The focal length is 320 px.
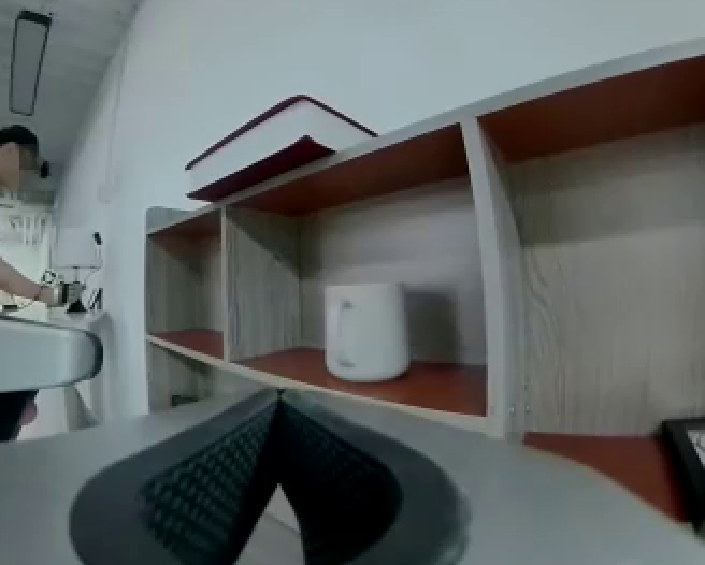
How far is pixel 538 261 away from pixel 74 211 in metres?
3.062

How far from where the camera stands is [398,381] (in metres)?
0.311

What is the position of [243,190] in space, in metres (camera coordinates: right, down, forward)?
(-0.130, -0.111, 0.364)

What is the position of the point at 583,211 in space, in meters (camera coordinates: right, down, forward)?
(0.218, -0.059, 0.276)

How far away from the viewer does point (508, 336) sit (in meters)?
0.215

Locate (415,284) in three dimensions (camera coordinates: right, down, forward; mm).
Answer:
(75, 3, 387)

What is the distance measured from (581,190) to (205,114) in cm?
78.3

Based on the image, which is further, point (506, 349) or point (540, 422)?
point (540, 422)

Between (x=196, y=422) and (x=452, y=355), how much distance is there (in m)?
0.319

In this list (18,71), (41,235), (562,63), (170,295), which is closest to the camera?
(562,63)

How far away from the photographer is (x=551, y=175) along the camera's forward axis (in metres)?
0.290

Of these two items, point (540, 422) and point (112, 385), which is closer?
point (540, 422)

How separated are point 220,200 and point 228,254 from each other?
7.6 cm

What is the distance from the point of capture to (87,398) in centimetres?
159.3

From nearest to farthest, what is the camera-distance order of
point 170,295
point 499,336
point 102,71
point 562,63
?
point 499,336 < point 562,63 < point 170,295 < point 102,71

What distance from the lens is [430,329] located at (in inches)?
14.80

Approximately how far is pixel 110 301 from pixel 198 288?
88.3 cm

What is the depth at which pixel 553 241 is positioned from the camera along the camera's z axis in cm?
29.5

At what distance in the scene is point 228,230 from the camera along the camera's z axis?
0.392m

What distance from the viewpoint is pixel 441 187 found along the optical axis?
0.361 metres

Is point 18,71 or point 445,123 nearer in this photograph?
point 445,123

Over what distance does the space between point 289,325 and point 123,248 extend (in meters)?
1.003

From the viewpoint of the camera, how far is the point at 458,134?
9.18 inches
